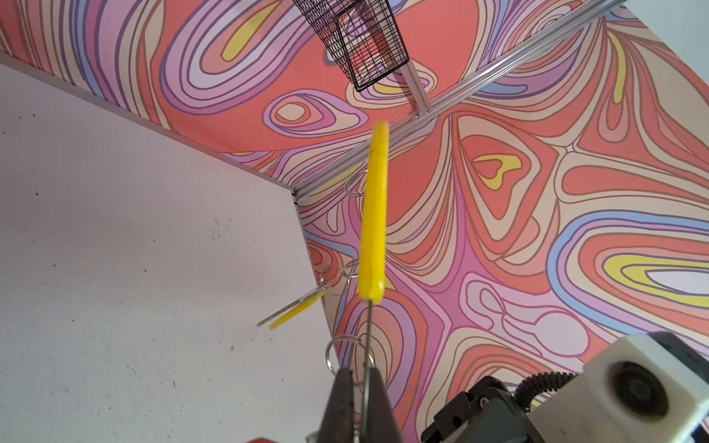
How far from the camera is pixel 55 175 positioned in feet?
1.351

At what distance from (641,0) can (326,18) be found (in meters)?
0.735

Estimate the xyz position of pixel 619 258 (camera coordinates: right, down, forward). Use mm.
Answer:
(529, 67, 634)

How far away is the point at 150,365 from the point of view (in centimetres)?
41.9

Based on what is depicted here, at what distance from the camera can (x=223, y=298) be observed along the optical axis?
56.9 cm

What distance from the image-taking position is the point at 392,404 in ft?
2.595

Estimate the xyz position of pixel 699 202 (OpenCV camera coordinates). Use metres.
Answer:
(0.650, -0.035, 0.594)

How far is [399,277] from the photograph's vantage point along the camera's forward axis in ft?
2.733

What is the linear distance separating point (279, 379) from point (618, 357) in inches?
22.33

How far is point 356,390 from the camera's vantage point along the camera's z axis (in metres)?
0.086

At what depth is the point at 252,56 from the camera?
579 mm

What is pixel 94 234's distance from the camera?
0.424 m

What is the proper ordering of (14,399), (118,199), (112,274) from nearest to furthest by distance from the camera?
(14,399)
(112,274)
(118,199)

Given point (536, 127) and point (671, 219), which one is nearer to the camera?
point (671, 219)

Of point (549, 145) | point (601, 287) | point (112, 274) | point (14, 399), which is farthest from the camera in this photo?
point (549, 145)

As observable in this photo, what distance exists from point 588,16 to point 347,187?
2.327 feet

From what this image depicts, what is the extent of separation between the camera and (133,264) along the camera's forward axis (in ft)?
1.487

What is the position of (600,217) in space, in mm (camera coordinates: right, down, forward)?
(512, -8, 660)

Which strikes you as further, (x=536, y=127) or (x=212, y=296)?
(x=536, y=127)

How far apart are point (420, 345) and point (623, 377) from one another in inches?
26.53

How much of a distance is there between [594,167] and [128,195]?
889 millimetres

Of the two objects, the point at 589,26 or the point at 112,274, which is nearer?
the point at 112,274

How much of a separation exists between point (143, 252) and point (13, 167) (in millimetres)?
170
